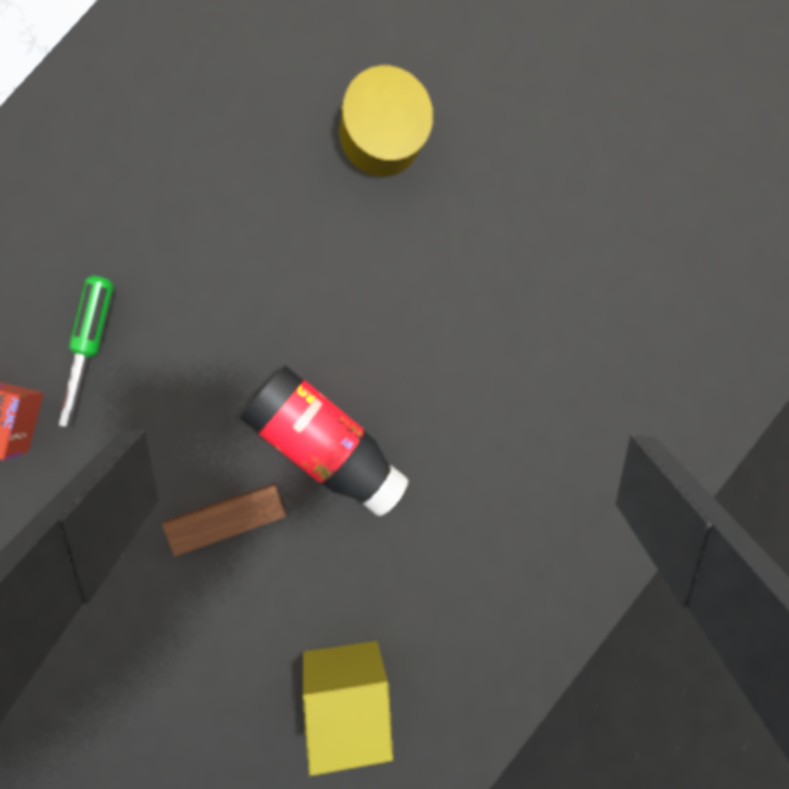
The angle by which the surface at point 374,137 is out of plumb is 90 deg.
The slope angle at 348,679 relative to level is 89 deg.
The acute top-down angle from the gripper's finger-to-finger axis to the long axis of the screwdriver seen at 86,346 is 76 deg.
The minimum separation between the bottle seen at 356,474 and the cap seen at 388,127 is 14 cm.
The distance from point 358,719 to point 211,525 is 15 cm.
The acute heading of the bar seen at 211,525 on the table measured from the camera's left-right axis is 18 deg.
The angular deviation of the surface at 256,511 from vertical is 90 deg.
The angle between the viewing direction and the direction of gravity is 10 deg.
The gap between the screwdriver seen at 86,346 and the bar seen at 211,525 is 8 cm.
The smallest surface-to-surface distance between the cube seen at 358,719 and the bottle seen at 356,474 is 10 cm.
